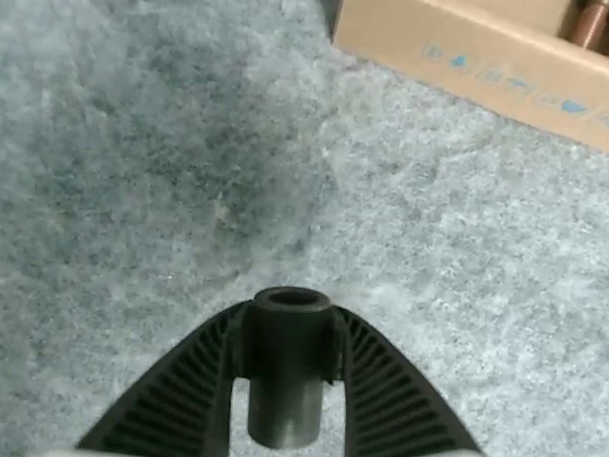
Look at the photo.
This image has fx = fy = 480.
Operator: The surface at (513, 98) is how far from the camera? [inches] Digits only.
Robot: 7.1
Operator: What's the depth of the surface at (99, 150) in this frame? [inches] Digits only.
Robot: 7.2
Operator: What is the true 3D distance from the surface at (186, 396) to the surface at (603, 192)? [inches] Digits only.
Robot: 7.2
